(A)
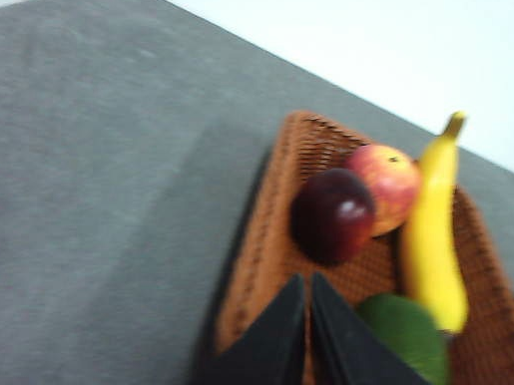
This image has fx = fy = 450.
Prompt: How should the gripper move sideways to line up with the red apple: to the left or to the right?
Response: right

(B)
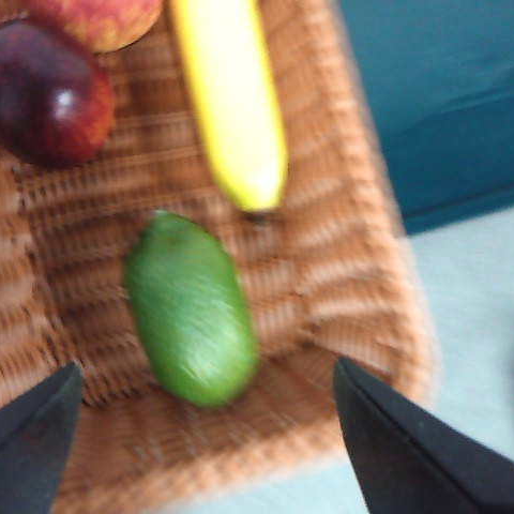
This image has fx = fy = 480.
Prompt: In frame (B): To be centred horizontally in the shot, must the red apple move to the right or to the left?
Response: right

